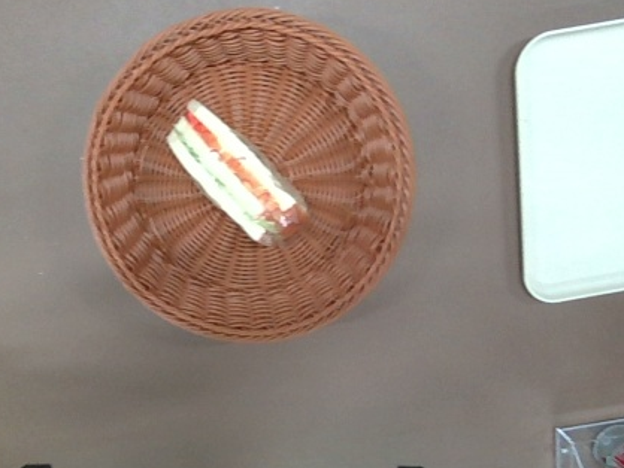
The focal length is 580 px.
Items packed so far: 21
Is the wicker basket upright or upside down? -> The basket is upright.
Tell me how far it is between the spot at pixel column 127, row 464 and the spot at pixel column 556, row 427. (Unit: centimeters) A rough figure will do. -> 49
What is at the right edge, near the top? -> A white tray
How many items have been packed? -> 21 items
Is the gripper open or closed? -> Open, it seems; only dark tips show
